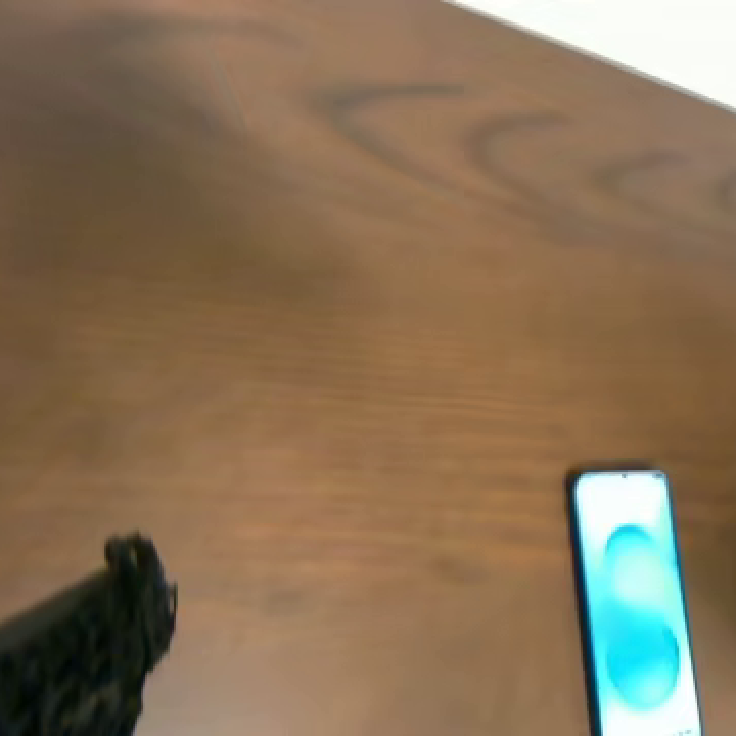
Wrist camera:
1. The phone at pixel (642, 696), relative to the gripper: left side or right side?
right
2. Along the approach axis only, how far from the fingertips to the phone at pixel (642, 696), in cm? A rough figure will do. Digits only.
17
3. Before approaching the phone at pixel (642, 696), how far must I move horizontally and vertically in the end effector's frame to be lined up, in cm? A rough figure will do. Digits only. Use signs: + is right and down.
[10, 25]
